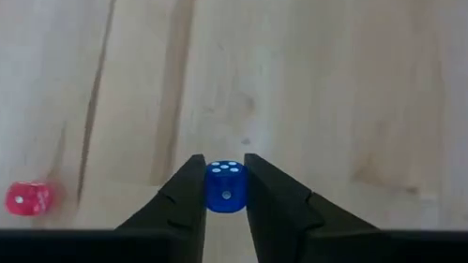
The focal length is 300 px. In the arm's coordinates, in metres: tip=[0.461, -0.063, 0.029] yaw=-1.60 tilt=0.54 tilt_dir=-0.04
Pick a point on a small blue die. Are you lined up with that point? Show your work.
Small blue die: at (224, 186)
Where the gripper would land: (226, 165)
Offset right in the image ~ -0.001 m
Offset up in the image ~ -0.007 m
Image right, in the arm's axes = (cos(yaw), sin(yaw)) = (cos(-1.60), sin(-1.60)) = (-0.029, -1.000)
Image up, in the arm's axes = (-sin(yaw), cos(yaw)) = (1.000, -0.029)
Move = offset right * image right + offset up * image up = -0.001 * (-0.029, -1.000) + (-0.007) * (1.000, -0.029) = (-0.007, 0.001) m
Target = tip + move = (0.461, -0.063) + (-0.007, 0.001) = (0.454, -0.062) m
Length of the move = sqrt((-0.007)**2 + 0.001**2) = 0.007 m
Lined up (within 0.02 m)? 0.007 < 0.02, so yes
